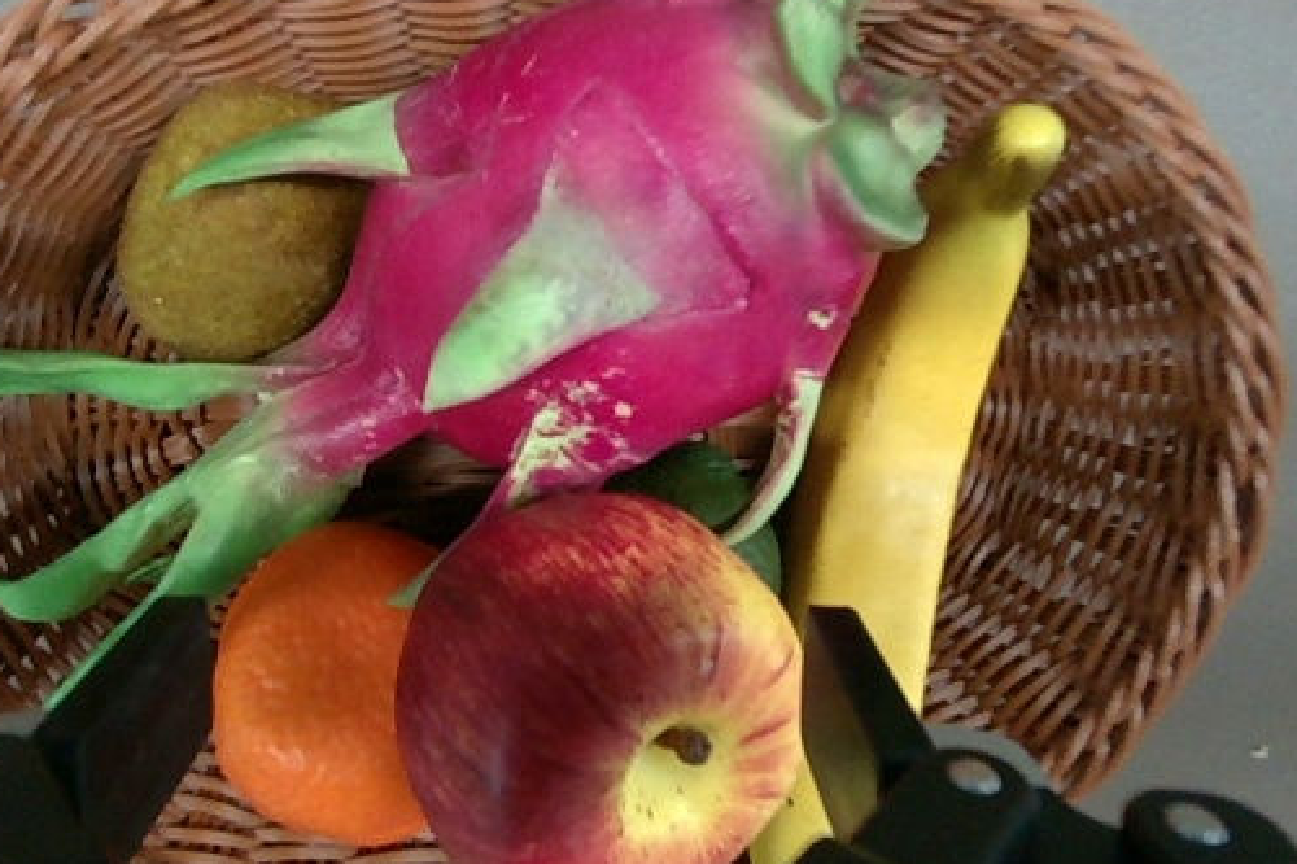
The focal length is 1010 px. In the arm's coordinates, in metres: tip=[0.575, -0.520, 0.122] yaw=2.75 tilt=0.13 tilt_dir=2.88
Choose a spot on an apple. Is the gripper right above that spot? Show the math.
Apple: pixel (600, 681)
Spot straight below the gripper: (507, 663)
Error right in the image ≈ 0.014 m
Error up in the image ≈ 0.000 m
Image right, in the arm's axes = (cos(yaw), sin(yaw)) = (cos(2.75), sin(2.75)) = (-0.924, 0.382)
Image up, in the arm's axes = (-sin(yaw), cos(yaw)) = (-0.382, -0.924)
Move = error right * image right + error up * image up = 0.014 * (-0.924, 0.382) + 0.000 * (-0.382, -0.924) = (-0.013, 0.005) m
Goal = tip + move = (0.575, -0.520) + (-0.013, 0.005) = (0.562, -0.515) m
Distance to move = sqrt((-0.013)^2 + 0.005^2) = 0.014 m
Lined up (within 0.02 m)? 0.014 < 0.02, so yes
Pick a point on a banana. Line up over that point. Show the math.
Banana: pixel (870, 512)
Spot straight below the gripper: (507, 663)
Error right in the image ≈ 0.093 m
Error up in the image ≈ 0.000 m
Image right, in the arm's axes = (cos(yaw), sin(yaw)) = (cos(2.75), sin(2.75)) = (-0.924, 0.382)
Image up, in the arm's axes = (-sin(yaw), cos(yaw)) = (-0.382, -0.924)
Move = error right * image right + error up * image up = 0.093 * (-0.924, 0.382) + 0.000 * (-0.382, -0.924) = (-0.086, 0.036) m
Goal = tip + move = (0.575, -0.520) + (-0.086, 0.036) = (0.489, -0.484) m
Distance to move = sqrt((-0.086)^2 + 0.036^2) = 0.093 m
Lined up before the move (within 0.02 m)? 0.093 >= 0.02, so no
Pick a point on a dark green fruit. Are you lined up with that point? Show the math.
Dark green fruit: pixel (232, 271)
Spot straight below the gripper: (507, 663)
Error right in the image ≈ -0.054 m
Error up in the image ≈ 0.062 m
Image right, in the arm's axes = (cos(yaw), sin(yaw)) = (cos(2.75), sin(2.75)) = (-0.924, 0.382)
Image up, in the arm's axes = (-sin(yaw), cos(yaw)) = (-0.382, -0.924)
Move = error right * image right + error up * image up = -0.054 * (-0.924, 0.382) + 0.062 * (-0.382, -0.924) = (0.026, -0.078) m
Goal = tip + move = (0.575, -0.520) + (0.026, -0.078) = (0.601, -0.598) m
Distance to move = sqrt(0.026^2 + (-0.078)^2) = 0.082 m
Lined up (within 0.02 m)? 0.082 >= 0.02, so no
